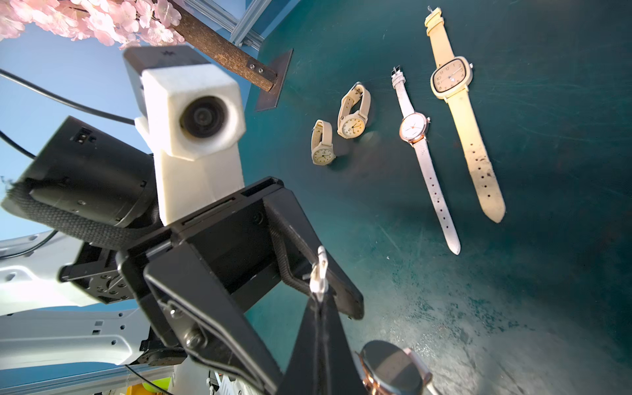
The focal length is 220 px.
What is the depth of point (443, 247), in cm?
19.0
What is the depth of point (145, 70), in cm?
10.0
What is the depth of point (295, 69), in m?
0.520
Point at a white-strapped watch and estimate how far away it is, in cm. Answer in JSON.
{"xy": [352, 122], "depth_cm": 28.8}
